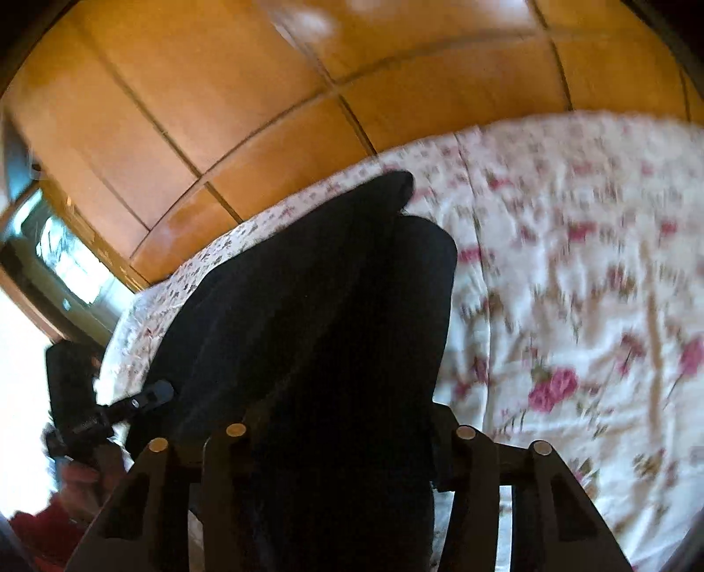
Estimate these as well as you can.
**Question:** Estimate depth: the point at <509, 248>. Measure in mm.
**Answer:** 164 mm

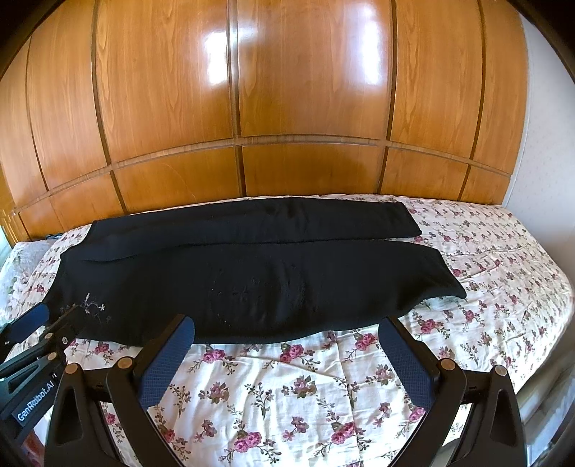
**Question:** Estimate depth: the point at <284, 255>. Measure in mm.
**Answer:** 369 mm

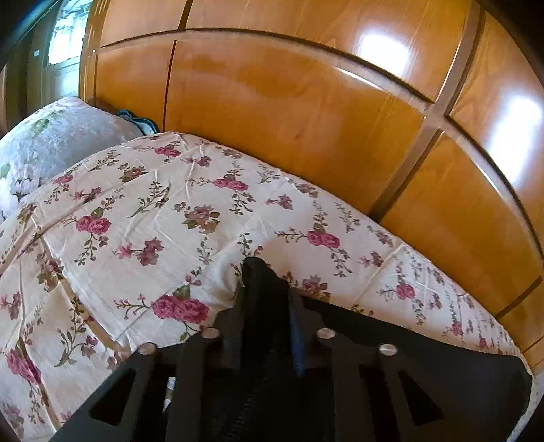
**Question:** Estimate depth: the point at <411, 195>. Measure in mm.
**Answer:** 210 mm

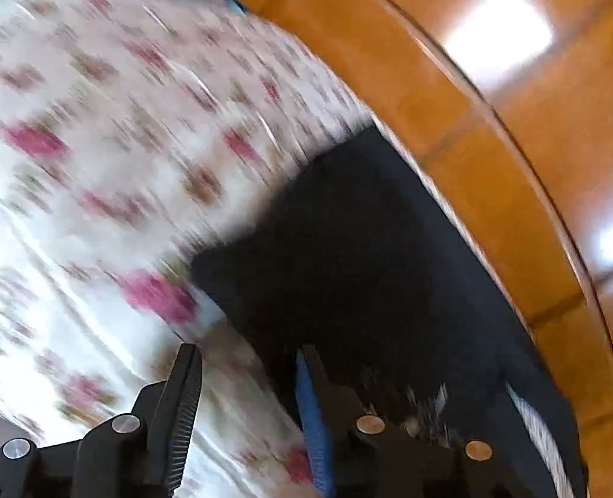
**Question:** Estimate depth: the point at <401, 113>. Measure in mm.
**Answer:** 571 mm

